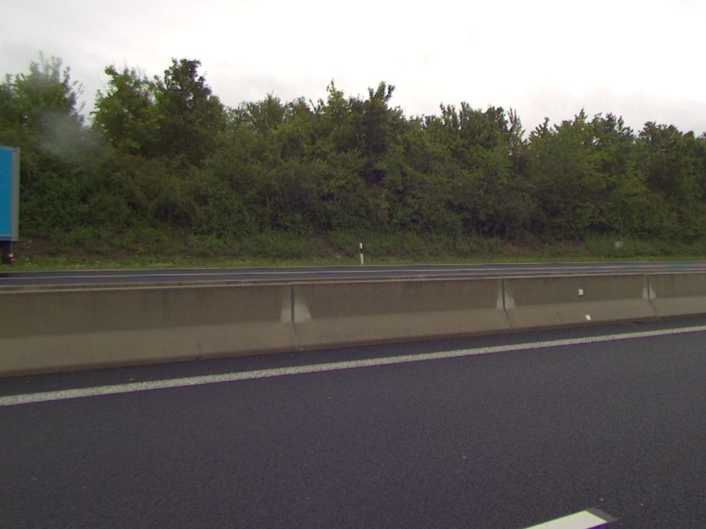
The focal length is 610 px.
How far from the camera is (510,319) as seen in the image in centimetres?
948

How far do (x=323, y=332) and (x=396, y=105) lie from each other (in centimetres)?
3544

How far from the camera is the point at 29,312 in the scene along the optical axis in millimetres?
6453

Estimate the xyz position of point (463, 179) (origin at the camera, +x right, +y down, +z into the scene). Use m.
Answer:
(7.44, -5.50, 40.76)

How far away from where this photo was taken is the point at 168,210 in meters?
30.6

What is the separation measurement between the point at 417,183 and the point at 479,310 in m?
31.1

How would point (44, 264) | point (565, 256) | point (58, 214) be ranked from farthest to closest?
point (565, 256), point (44, 264), point (58, 214)

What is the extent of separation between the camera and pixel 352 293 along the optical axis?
27.3 feet

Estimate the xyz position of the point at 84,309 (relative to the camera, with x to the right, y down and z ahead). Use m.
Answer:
(-2.86, 0.46, 6.69)

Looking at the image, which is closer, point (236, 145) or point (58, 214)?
point (58, 214)

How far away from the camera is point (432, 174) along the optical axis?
131 ft

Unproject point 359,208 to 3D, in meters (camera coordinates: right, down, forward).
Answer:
(0.41, -3.15, 35.95)

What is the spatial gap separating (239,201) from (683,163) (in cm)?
4690

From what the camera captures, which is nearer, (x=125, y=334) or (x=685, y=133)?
(x=125, y=334)

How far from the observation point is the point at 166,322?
713cm

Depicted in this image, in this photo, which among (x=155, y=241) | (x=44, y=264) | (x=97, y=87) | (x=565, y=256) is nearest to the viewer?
(x=44, y=264)

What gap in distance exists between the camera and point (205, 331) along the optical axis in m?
7.21

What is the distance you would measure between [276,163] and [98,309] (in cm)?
2868

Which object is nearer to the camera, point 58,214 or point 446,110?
point 58,214

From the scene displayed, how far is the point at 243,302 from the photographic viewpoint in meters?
7.52

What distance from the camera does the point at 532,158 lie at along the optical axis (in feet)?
162

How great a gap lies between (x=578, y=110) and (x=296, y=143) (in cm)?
2695

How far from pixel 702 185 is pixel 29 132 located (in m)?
62.0
